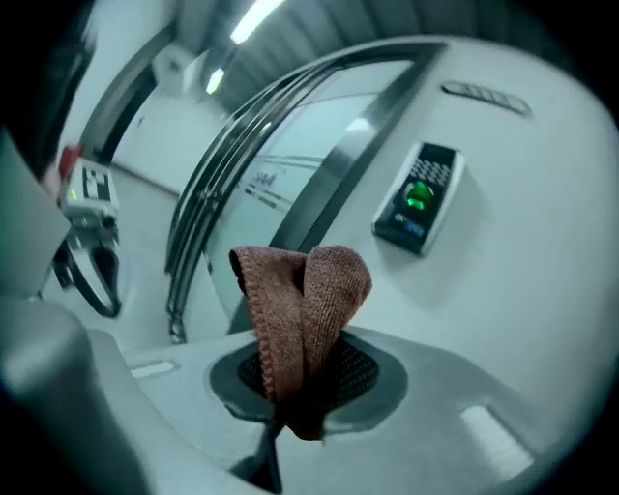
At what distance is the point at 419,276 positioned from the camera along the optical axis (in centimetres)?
16.6

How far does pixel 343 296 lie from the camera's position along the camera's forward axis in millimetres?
74

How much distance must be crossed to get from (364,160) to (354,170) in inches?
1.26

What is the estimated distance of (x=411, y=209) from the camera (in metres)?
0.161

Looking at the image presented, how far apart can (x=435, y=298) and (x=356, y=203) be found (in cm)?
19.2

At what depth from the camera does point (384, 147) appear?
0.247 metres

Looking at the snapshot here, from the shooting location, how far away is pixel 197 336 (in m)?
0.653

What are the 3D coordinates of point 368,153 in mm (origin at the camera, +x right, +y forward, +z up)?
(108, 236, 173)

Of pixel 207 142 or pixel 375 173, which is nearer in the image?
pixel 375 173

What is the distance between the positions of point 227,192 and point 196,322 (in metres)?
0.824

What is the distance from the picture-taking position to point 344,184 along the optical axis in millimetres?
239

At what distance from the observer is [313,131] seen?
51.6 centimetres

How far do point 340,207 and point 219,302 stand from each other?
0.632 m

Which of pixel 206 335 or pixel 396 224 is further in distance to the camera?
pixel 206 335

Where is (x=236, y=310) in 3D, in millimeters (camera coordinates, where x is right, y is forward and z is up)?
(-263, 466, -234)

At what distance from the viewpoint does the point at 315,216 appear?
24.5 centimetres

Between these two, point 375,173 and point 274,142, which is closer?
point 375,173
